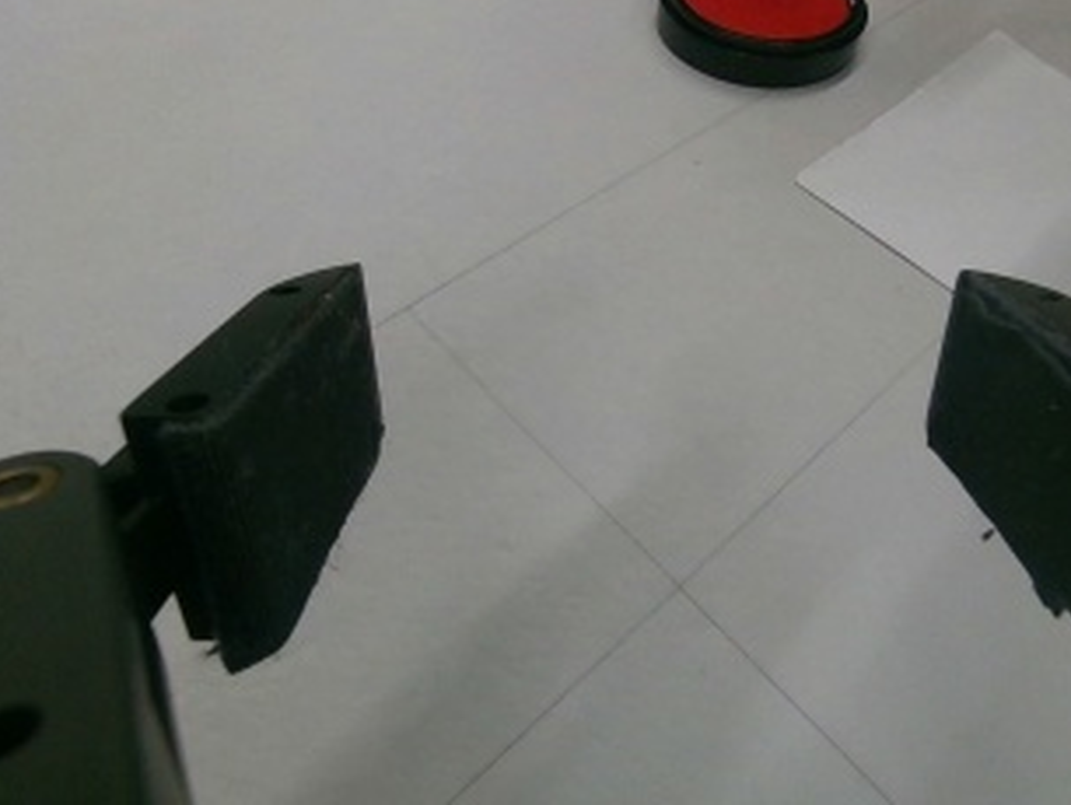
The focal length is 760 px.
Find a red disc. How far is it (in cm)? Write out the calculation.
Pixel: (768, 1)
Endpoints: (684, 3), (848, 3)
Span in pixels = 848 − 684 = 164 px
True span ≈ 5.5 cm
Depth = focal length × true span / span in pixels = 760 × 5.5 / 164 = 25.5 cm
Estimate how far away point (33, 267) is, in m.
0.183
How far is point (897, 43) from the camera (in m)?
0.259
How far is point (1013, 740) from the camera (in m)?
0.135
